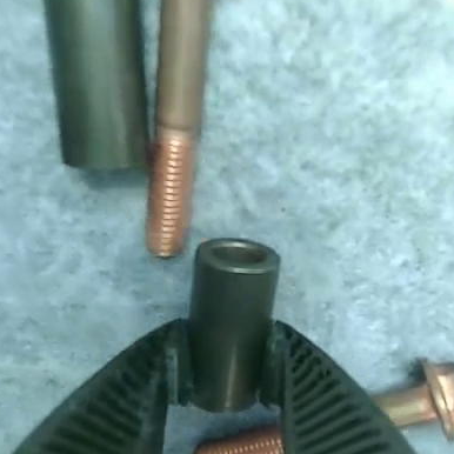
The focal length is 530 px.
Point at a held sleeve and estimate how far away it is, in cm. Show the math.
Pixel: (235, 291)
Edge pixels: (218, 410), (240, 239)
Apparent size = sqrt((240 - 218)**2 + (410 - 239)**2) = 172 px
True size ~ 3.7 cm
Depth = focal length * true size / apparent size = 530 * 3.7 / 172 = 11.4 cm
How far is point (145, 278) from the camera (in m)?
0.129
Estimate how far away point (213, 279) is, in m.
0.105
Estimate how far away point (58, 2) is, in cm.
9.4
